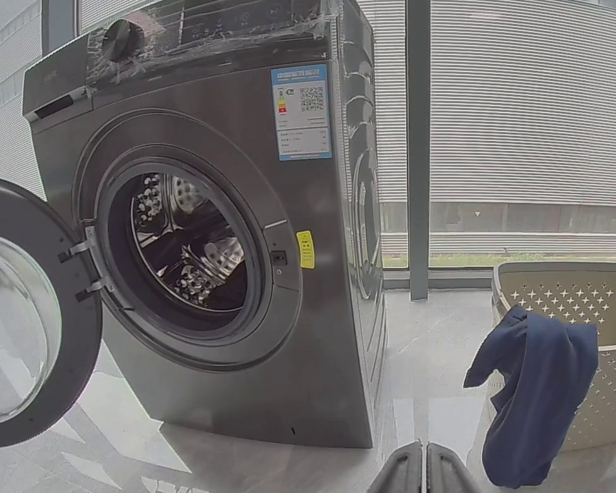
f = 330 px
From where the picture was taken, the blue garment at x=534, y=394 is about 0.373 metres away.
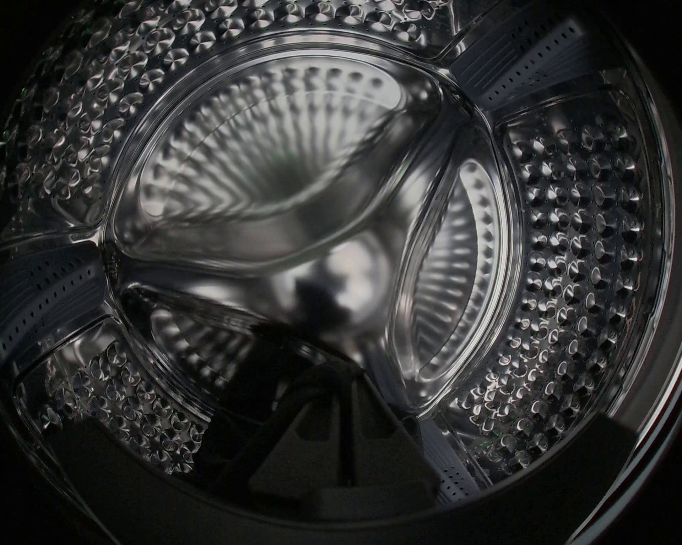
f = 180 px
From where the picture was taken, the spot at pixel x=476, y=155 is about 0.156 metres away.
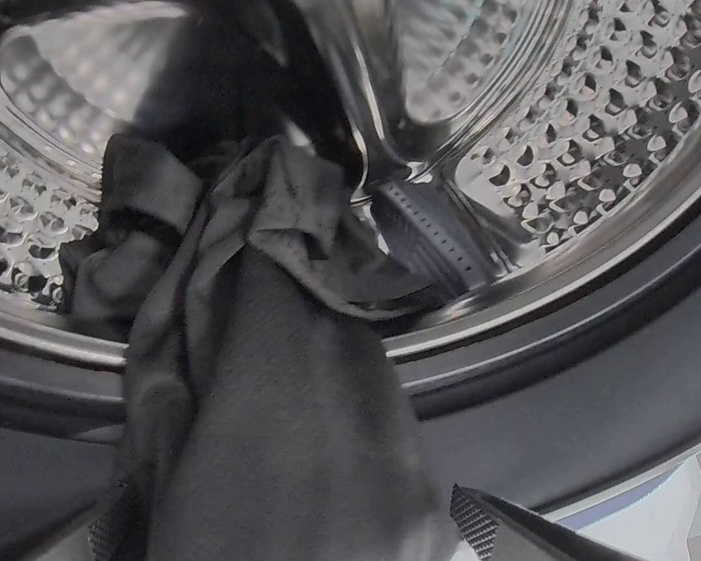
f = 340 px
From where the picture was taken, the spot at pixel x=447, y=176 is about 0.335 metres away.
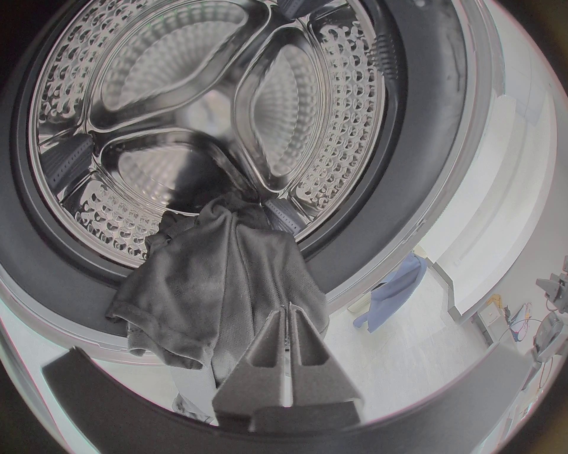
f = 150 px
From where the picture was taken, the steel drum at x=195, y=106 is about 0.187 metres away.
